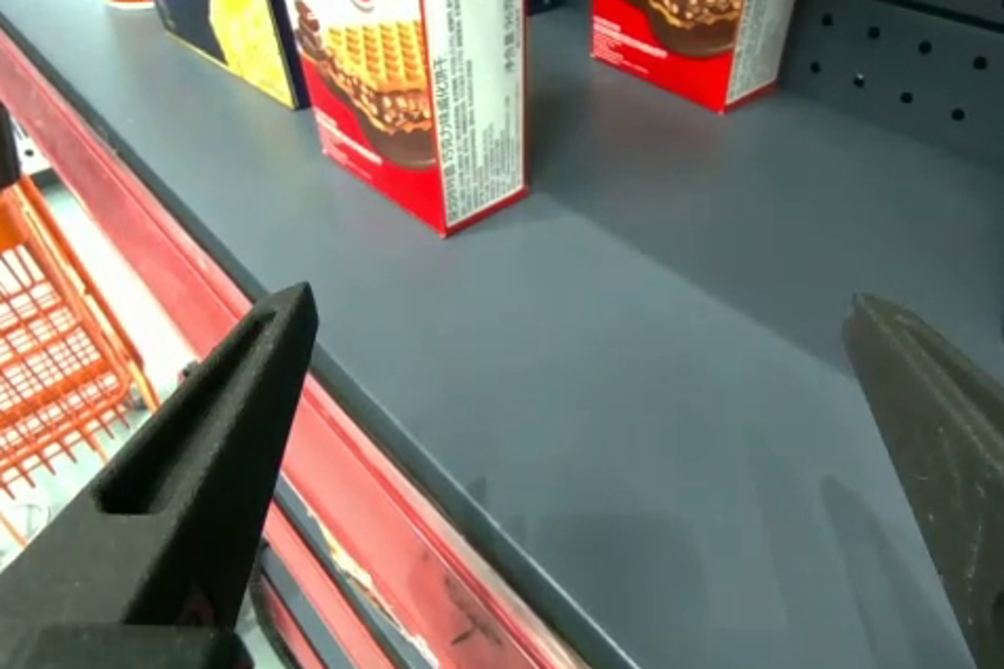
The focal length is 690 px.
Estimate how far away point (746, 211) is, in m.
0.315
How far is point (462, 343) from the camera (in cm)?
26.0
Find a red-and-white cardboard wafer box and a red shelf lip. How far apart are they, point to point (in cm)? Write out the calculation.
Red-and-white cardboard wafer box: pixel (691, 5), depth ≈ 37.1 cm
Red shelf lip: pixel (447, 600), depth ≈ 21.3 cm
Difference in the image plane ≈ 28.4 cm
Depth difference = 37.1 − 21.3 = 15.8 cm
Distance = √(difference in the image plane² + depth difference²) = √(28.4² + 15.8²) = 32.5 cm
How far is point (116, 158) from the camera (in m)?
0.352
